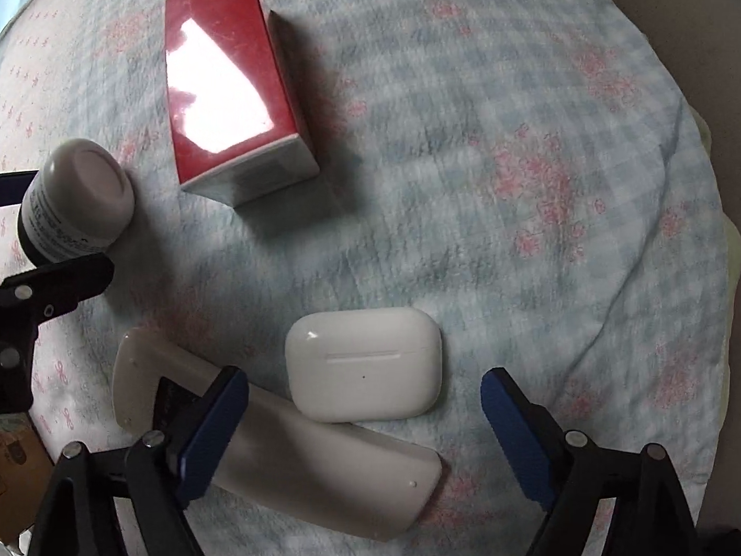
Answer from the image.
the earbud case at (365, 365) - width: 6 cm
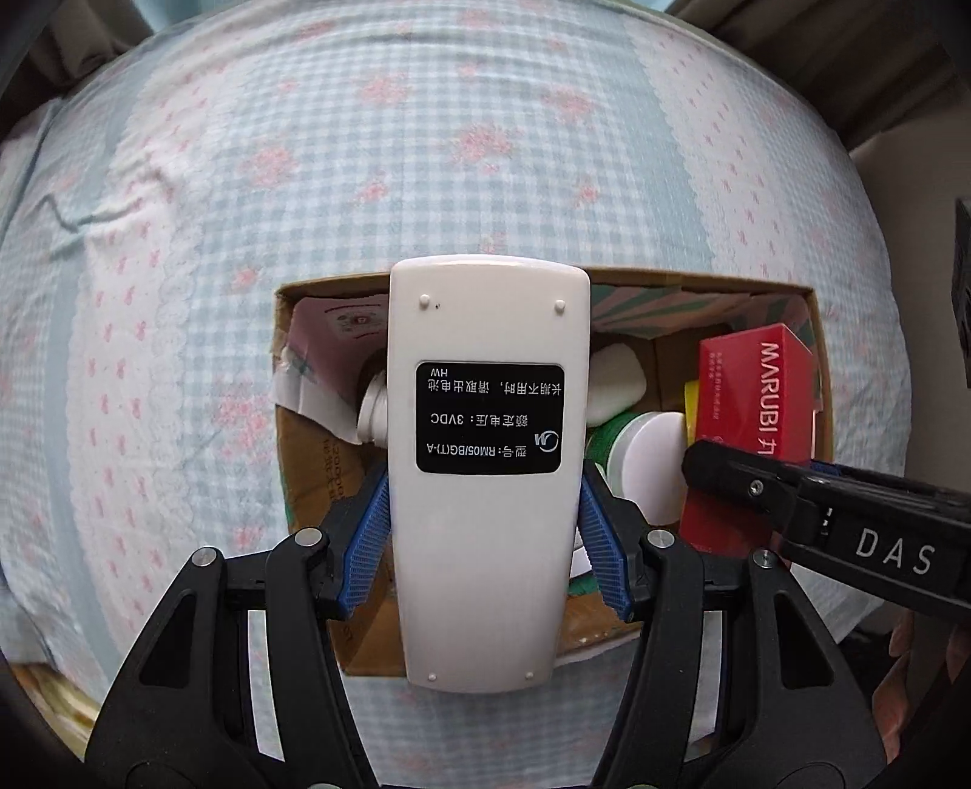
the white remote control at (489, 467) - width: 5 cm
